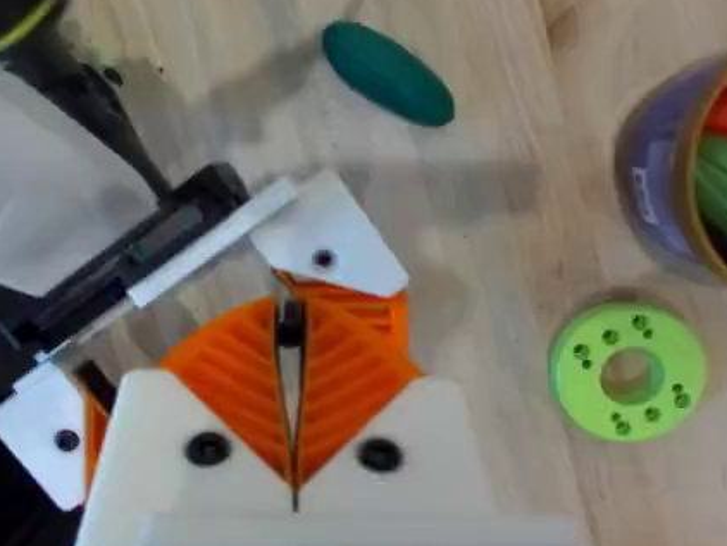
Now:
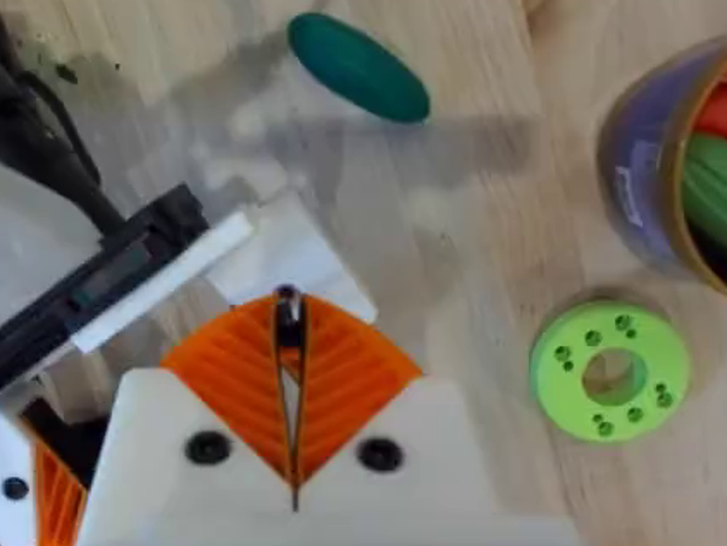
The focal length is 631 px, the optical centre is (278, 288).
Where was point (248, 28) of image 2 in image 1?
[283, 32]
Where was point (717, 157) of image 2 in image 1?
out of view
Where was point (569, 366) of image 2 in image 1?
[587, 364]
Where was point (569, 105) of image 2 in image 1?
[587, 113]
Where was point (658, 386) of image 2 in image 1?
[676, 387]
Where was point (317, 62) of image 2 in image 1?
[349, 67]
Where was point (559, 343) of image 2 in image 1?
[577, 342]
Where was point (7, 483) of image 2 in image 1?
[60, 434]
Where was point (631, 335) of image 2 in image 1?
[648, 334]
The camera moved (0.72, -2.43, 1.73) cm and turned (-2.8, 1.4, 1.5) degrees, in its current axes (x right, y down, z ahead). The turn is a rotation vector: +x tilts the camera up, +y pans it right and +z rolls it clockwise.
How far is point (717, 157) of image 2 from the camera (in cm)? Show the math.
Same point in image 1: out of view, so can't triangulate
Depth by eye: about 28.8 cm
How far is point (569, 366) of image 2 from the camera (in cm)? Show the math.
Same point in image 1: (587, 364)
Lens distortion: small
Corrected for the turn = (587, 364) rotated by (2.8, -1.4, -1.5) degrees = (568, 324)
Parallax in y = 324 - 366 = -42 px
Pixels from centre = 324 - 288 = 36 px
Depth = (focal length * move down - pixels from centre * move ahead) / parallax = (631 * (-2.43) - 36 * 1.73) / (-42) = (-1533.33 - 62.28) / (-42) = -1595.61 / (-42) = 38.0 cm
